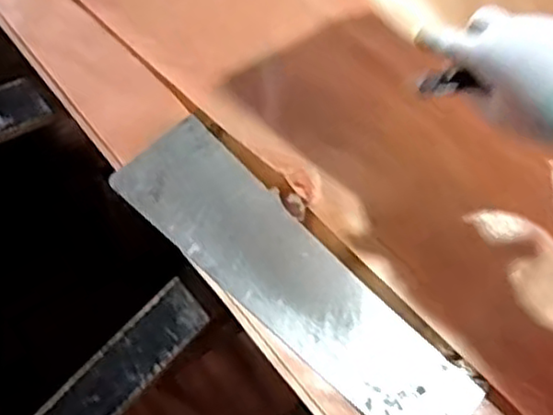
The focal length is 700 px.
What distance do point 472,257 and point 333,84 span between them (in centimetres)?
22.6

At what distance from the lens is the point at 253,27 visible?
29.43 inches

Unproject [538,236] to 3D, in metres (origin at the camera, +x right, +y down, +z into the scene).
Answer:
(0.236, 0.026, 0.621)

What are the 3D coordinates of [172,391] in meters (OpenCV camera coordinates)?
(-0.150, 0.266, 1.012)

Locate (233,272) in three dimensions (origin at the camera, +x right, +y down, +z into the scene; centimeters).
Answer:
(-3.8, 5.7, 61.4)

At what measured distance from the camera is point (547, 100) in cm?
44.4

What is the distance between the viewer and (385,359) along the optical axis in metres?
0.575

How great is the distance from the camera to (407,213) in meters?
0.636

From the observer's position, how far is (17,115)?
2.402ft

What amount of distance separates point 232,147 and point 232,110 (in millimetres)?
42

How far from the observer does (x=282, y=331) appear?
58.7 centimetres

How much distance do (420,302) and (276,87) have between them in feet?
0.873

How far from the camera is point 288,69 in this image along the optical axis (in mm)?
721

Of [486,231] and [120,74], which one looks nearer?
[486,231]

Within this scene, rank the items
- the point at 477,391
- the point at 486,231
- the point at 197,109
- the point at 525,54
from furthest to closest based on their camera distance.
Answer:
1. the point at 197,109
2. the point at 486,231
3. the point at 477,391
4. the point at 525,54

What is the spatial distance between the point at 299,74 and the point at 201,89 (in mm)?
101

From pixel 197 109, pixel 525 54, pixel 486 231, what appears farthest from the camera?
pixel 197 109

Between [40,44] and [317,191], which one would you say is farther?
[40,44]

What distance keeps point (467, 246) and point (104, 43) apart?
1.385ft

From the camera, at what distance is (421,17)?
21.32 inches

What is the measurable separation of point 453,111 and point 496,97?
0.669ft

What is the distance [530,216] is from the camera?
633 millimetres

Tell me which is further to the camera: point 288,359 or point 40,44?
point 40,44
